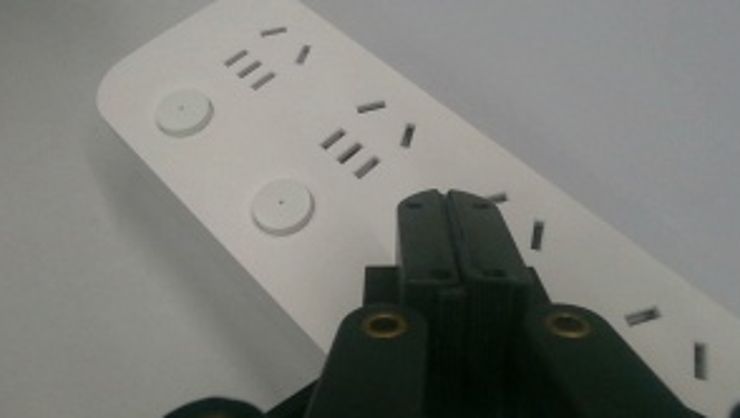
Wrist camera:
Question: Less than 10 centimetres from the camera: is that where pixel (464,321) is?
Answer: yes

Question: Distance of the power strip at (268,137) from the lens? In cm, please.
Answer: ~14.6 centimetres

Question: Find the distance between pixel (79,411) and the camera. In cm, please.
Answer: ~14.5 centimetres

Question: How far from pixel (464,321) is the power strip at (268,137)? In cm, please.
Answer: ~8.8 centimetres

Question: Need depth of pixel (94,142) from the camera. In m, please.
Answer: ~0.188 metres

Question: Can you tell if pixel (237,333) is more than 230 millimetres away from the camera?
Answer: no

